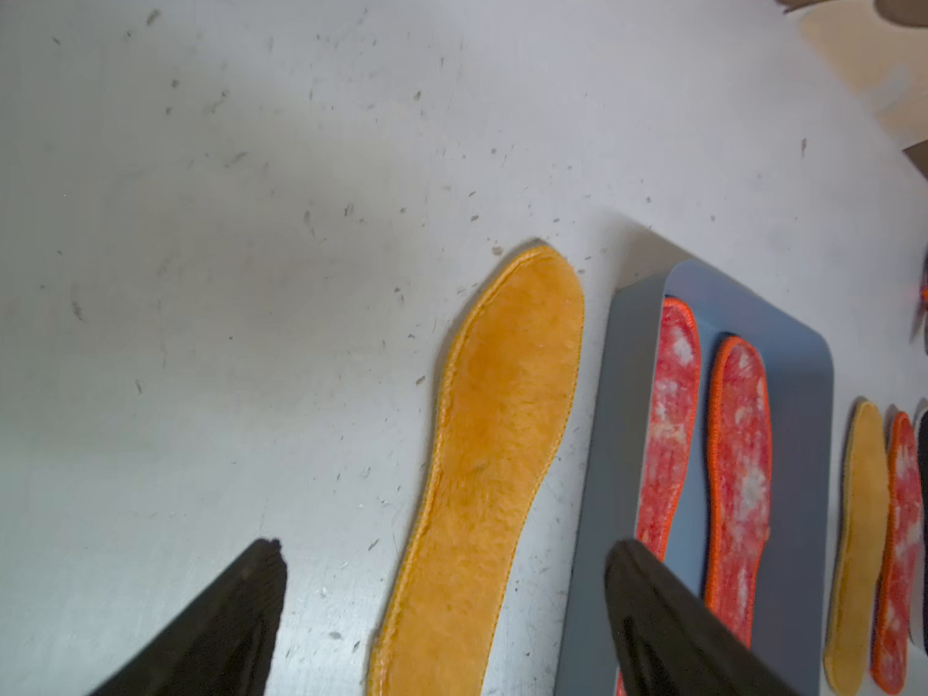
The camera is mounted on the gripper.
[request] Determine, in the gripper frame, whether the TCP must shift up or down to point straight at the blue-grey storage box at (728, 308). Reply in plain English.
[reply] For pointing at the blue-grey storage box at (728, 308), the required vertical shift in the gripper's frame is down.
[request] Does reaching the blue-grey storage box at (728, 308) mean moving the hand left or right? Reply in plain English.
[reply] Should be right.
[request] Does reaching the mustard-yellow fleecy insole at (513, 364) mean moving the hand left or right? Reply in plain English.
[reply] Should be right.
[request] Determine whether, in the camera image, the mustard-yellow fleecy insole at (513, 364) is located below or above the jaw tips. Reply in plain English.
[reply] The mustard-yellow fleecy insole at (513, 364) appears above the jaw tips in the camera image.
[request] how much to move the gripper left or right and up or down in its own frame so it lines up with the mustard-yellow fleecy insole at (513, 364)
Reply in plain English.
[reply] Move the gripper 1.3 inches right and 0.9 inches down.
